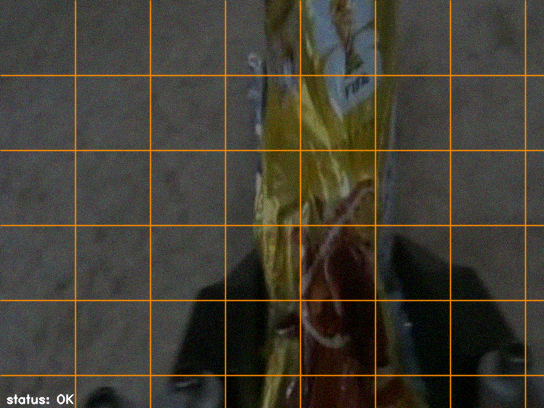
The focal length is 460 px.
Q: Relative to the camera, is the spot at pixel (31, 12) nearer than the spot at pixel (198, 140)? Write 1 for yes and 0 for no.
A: 0
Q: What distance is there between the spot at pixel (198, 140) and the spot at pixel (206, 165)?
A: 1.0 cm
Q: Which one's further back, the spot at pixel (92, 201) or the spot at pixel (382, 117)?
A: the spot at pixel (92, 201)
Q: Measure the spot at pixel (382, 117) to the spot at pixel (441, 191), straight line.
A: 3.0 cm
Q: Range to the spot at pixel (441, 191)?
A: 13.2 cm
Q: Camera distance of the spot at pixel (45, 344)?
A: 13.8 cm
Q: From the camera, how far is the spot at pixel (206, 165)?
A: 15.5 cm
